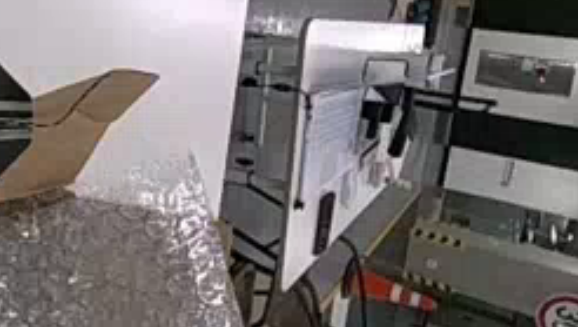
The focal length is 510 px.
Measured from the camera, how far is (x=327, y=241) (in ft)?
4.431

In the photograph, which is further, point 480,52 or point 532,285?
point 480,52

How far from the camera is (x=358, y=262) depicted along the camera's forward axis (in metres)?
2.239

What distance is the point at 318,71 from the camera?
1082 millimetres

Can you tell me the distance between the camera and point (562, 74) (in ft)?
28.958

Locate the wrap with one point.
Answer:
(78, 299)

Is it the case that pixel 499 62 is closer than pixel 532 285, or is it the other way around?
pixel 532 285

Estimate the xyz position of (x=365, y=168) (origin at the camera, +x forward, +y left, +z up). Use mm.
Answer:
(1577, -224, -11)

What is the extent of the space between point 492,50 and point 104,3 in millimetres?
9708

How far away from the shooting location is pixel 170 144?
46.3 centimetres

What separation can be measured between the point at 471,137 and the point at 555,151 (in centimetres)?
133.0

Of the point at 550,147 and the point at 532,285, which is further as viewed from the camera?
the point at 550,147

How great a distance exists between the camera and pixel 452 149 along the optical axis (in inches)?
380.96

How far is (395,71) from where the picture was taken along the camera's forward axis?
1.377m

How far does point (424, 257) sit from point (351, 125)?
23.476 ft

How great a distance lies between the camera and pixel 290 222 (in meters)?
1.107

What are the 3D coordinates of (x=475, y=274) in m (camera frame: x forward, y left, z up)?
(7.829, -2.668, -1.582)

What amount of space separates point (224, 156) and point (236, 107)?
69.24 inches
